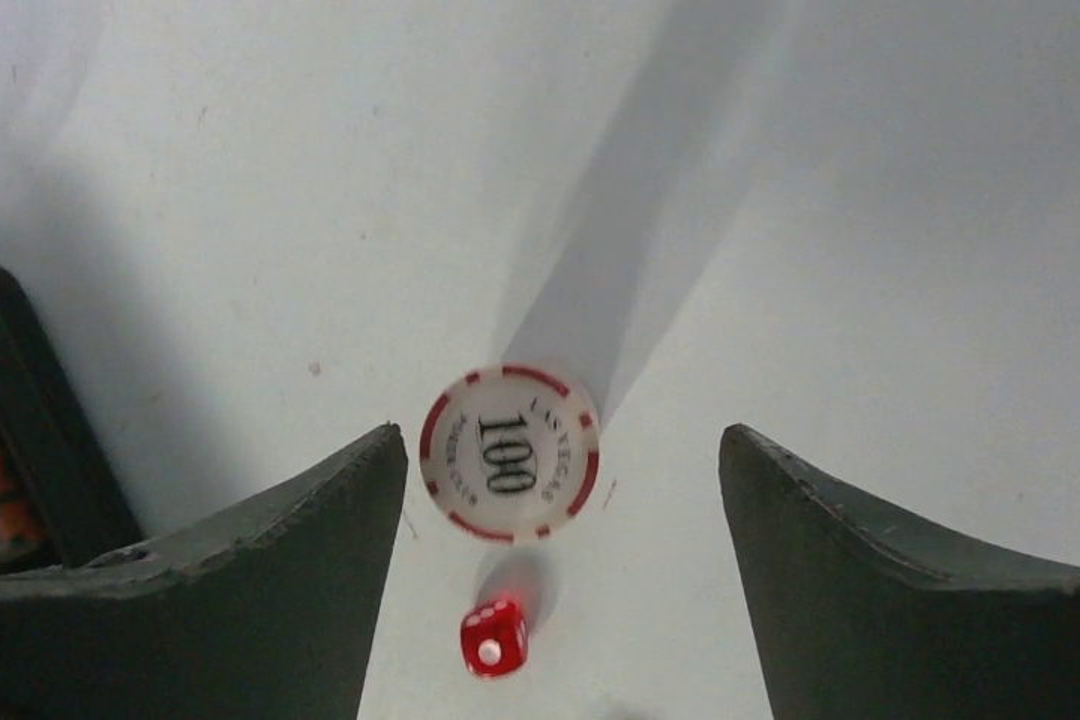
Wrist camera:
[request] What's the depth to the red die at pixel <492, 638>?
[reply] approximately 19.5 centimeters
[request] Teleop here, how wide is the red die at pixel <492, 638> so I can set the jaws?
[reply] approximately 2.0 centimeters
